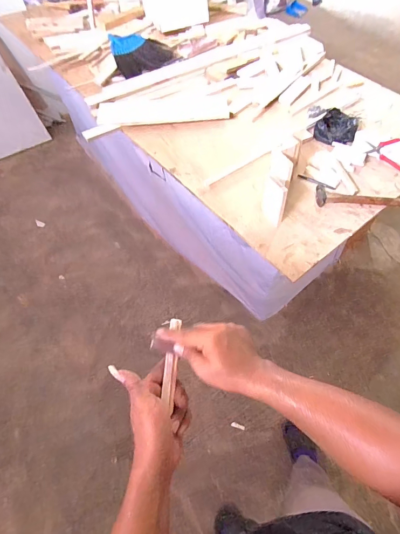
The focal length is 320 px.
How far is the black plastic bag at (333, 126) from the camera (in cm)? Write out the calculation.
Opposite edges: (314, 126), (358, 126)
Actual size ≈ 18.3 cm
Apparent size = 358 - 314 = 44 px
Distance = focal length * actual size / apparent size = 320 * 18.3 / 44 = 133.1 cm
